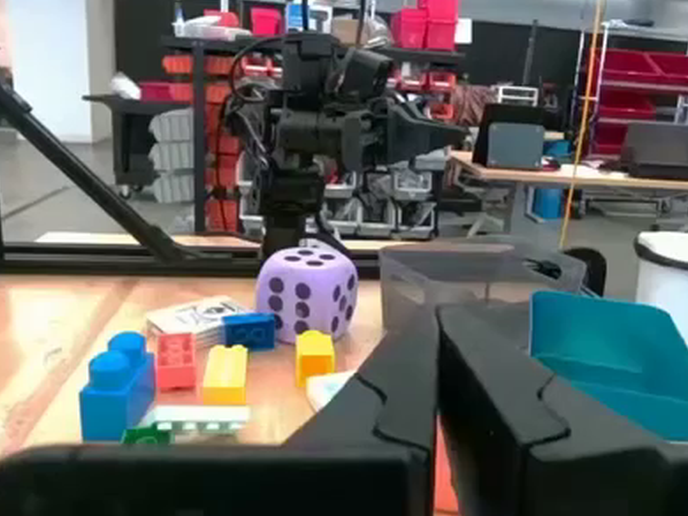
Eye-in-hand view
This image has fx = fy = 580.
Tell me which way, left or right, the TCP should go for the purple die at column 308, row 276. left
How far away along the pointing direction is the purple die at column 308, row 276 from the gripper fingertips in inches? 15.5 inches
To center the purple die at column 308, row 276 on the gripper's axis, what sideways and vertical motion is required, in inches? 3.0 inches left, 7.0 inches down
